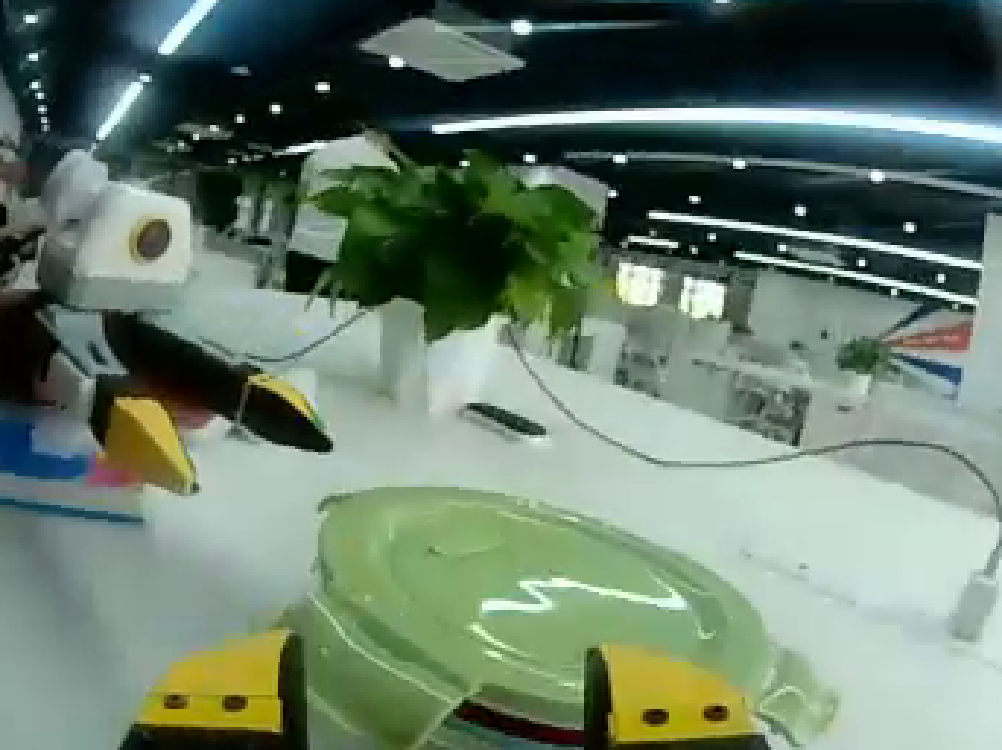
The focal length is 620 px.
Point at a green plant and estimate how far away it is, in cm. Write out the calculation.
Position in the image: (465, 240)
Opposite edges: (341, 254), (597, 236)
Size in the image = √((597 − 341)² + (254 − 236)²) = 257 px
Real size ≈ 29.6 cm
Distance from the camera = focal length × real size / size in the image = 620 × 29.6 / 257 = 71.4 cm
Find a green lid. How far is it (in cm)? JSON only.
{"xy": [457, 596], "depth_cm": 18.9}
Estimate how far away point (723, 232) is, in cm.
540.9
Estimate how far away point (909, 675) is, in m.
0.28
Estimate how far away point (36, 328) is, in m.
0.25
